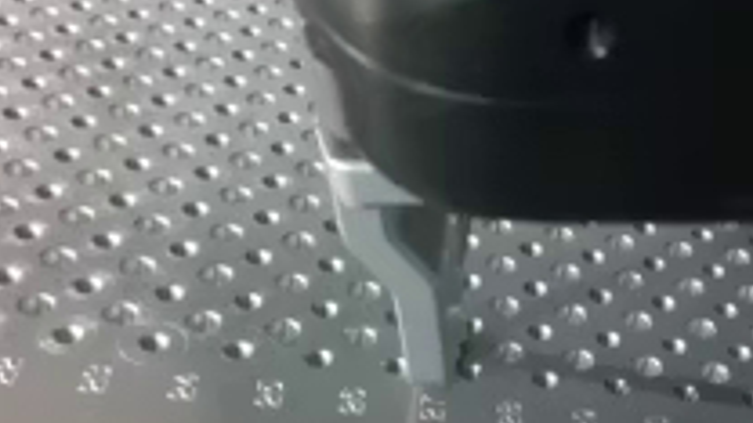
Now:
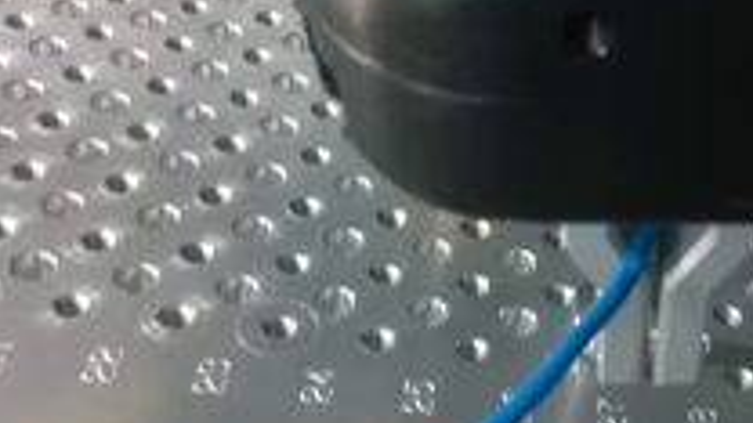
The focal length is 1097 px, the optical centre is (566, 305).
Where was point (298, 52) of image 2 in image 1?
[187, 127]
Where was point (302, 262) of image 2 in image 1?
[177, 292]
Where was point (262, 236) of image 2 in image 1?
[145, 273]
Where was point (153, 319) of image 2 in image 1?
[49, 337]
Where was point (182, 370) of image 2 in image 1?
[71, 375]
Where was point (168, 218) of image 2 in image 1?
[66, 259]
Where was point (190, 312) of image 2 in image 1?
[79, 331]
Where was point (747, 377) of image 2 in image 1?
[551, 379]
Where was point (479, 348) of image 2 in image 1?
[325, 357]
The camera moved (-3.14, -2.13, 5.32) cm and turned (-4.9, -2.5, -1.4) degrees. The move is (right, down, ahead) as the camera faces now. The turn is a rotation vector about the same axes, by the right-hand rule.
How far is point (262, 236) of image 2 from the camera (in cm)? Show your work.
Match in image 1: (145, 273)
Lens distortion: small
Corrected for the turn = (145, 273) rotated by (4.9, 2.5, 1.4) degrees = (199, 170)
Disparity in y = 170 - 236 = -66 px
Pixels from centre = 170 - 305 = -135 px
Depth = (focal length * move down - pixels from centre * move ahead) / disparity = (1097 * (-2.13) - (-135) * 5.32) / (-66) = (-2336.61 - (-718.2)) / (-66) = -1618.41 / (-66) = 24.5 cm
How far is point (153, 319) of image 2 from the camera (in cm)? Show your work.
Match in image 1: (49, 337)
Lens distortion: small
Corrected for the turn = (49, 337) rotated by (4.9, 2.5, 1.4) degrees = (106, 232)
Disparity in y = 232 - 319 = -87 px
Pixels from centre = 232 - 305 = -73 px
Depth = (focal length * move down - pixels from centre * move ahead) / disparity = (1097 * (-2.13) - (-73) * 5.32) / (-87) = (-2336.61 - (-388.36)) / (-87) = -1948.25 / (-87) = 22.4 cm
